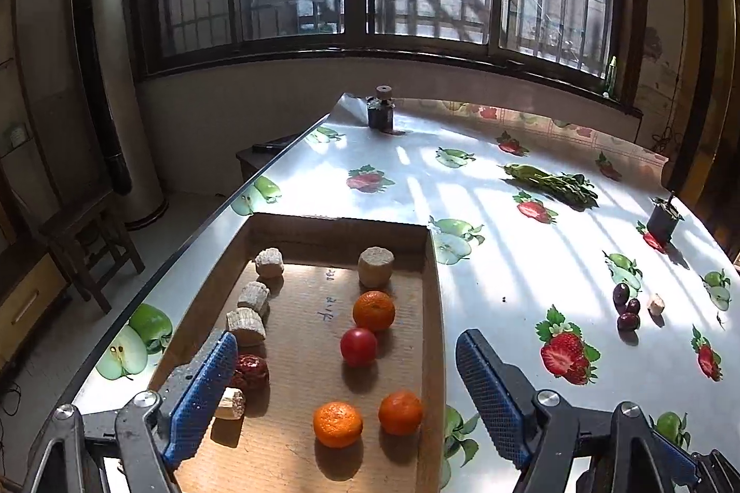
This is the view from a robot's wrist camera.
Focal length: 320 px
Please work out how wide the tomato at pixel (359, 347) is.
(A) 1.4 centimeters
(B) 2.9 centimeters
B
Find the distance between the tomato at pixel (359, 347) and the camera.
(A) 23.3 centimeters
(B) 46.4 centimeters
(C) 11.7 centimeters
A
